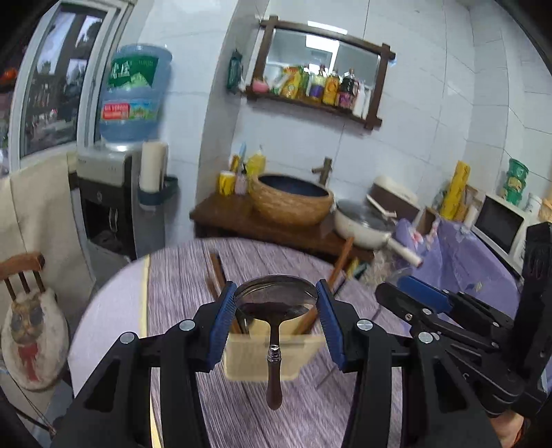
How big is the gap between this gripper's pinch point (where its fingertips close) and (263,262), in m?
0.49

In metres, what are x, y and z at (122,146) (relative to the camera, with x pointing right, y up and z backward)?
(-0.553, 0.307, -0.567)

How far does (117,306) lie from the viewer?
336 mm

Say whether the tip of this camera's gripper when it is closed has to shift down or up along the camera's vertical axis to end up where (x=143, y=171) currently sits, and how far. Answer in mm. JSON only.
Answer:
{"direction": "up", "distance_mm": 237}

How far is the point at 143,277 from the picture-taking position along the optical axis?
434mm

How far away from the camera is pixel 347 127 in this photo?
1.01 metres

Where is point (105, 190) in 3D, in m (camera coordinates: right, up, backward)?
(-0.614, 0.147, -0.564)

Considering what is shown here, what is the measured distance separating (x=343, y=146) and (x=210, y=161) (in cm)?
70.2

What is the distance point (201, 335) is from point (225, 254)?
1.810 ft

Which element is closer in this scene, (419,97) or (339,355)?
(339,355)

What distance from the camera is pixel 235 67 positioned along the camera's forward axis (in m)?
0.69

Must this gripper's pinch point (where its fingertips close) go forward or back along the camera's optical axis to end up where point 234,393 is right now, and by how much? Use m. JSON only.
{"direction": "forward", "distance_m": 0.137}

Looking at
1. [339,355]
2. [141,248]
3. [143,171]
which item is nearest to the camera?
[339,355]

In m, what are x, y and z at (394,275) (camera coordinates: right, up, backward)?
(0.097, -0.036, -0.152)

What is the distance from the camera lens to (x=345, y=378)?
32.4 cm

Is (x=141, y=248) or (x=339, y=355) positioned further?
(x=141, y=248)

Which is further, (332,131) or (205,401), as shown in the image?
(332,131)

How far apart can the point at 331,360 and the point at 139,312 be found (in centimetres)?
40.7

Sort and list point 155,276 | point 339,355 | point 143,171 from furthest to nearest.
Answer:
point 143,171
point 155,276
point 339,355

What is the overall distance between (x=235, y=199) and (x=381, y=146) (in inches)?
34.12

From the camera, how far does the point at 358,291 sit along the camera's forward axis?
58.3 cm

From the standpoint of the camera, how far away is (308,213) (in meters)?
0.82

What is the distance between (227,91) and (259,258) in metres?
0.76

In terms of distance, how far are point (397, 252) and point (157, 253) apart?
82.8 cm

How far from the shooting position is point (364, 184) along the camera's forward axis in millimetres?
1142

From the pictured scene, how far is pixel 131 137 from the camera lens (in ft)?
1.92

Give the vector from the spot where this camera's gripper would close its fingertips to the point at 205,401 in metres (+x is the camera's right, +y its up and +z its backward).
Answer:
(-0.112, -0.234, -0.109)
